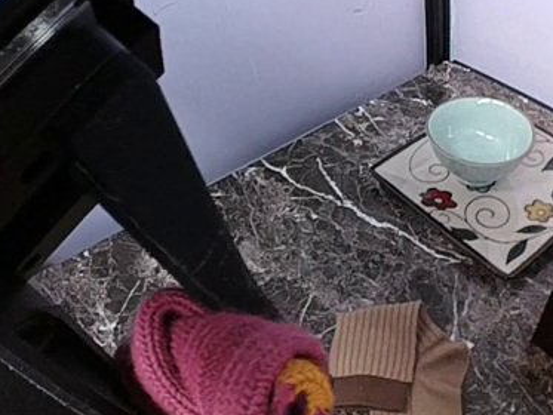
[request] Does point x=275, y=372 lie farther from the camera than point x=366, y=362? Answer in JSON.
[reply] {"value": false}
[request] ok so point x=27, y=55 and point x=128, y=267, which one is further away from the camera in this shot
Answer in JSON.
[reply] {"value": "point x=128, y=267"}
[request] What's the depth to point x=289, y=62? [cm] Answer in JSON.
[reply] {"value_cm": 64.8}
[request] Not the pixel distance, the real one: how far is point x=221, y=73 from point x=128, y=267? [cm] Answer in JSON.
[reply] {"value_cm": 25.7}
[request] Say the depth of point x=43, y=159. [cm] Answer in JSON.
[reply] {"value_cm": 8.5}
